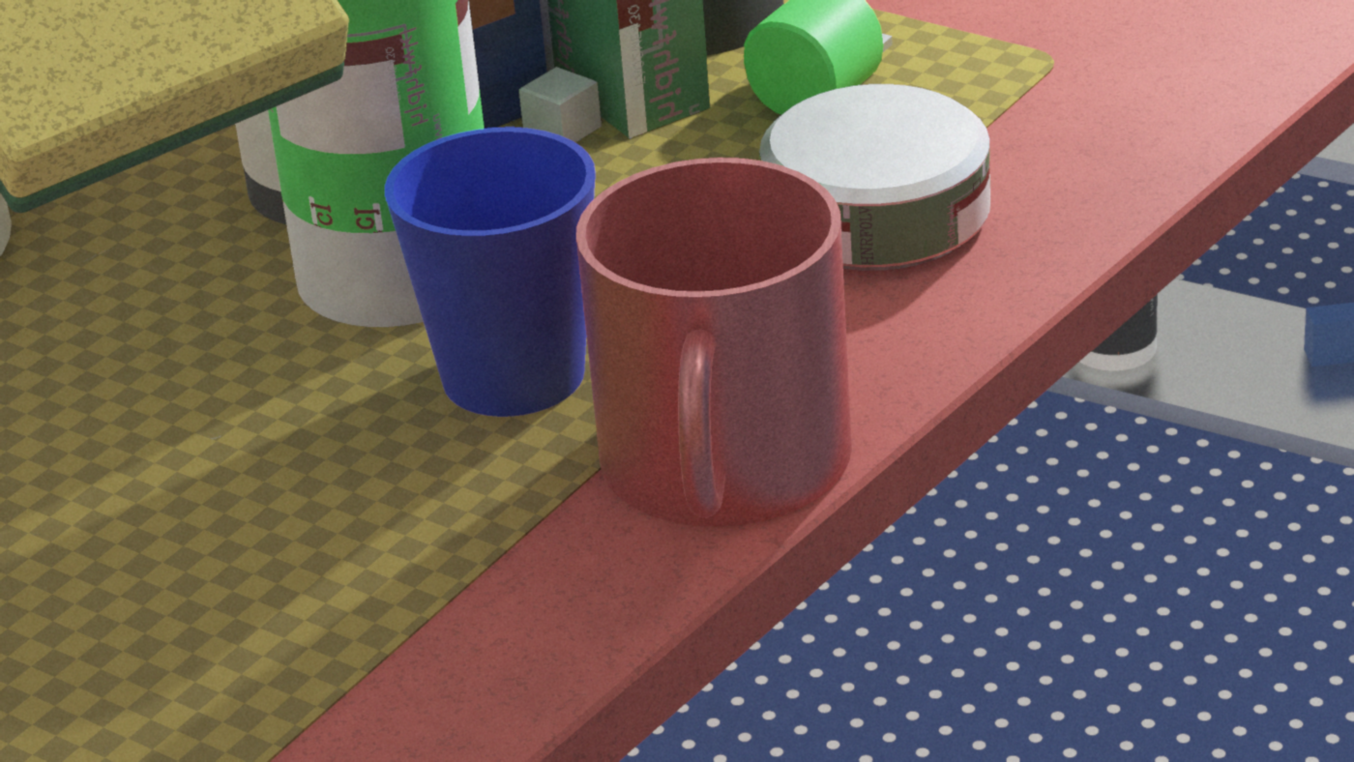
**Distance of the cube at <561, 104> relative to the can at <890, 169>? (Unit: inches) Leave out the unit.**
6.1

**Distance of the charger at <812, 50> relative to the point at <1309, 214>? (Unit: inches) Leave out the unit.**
62.6

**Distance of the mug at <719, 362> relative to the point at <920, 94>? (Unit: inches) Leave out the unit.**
9.2

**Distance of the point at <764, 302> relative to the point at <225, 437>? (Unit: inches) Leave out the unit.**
8.6

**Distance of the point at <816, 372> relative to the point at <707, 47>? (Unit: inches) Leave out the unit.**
12.4

